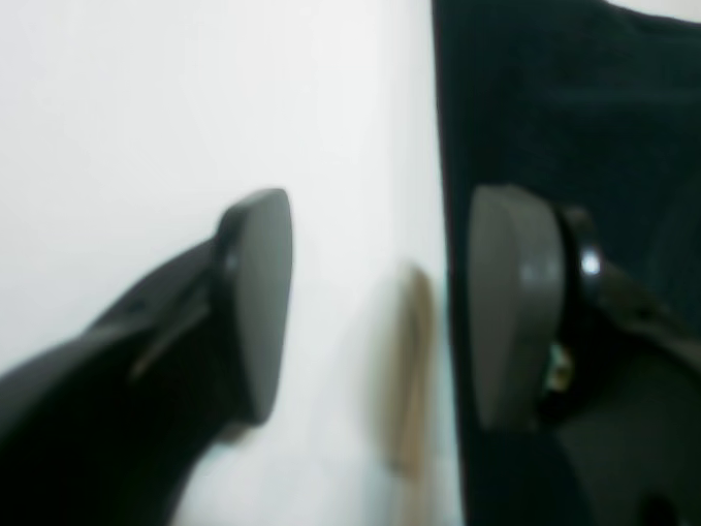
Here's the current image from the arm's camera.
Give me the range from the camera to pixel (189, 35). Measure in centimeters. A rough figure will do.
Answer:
Around 11cm.
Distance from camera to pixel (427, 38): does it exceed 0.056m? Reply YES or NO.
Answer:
YES
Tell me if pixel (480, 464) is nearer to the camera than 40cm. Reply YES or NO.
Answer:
YES
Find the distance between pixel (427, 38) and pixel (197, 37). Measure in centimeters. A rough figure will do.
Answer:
Estimated: 6cm.
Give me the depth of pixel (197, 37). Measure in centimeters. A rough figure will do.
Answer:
Somewhere near 11cm.
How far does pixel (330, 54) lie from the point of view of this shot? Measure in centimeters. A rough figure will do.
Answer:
The depth is 13cm.
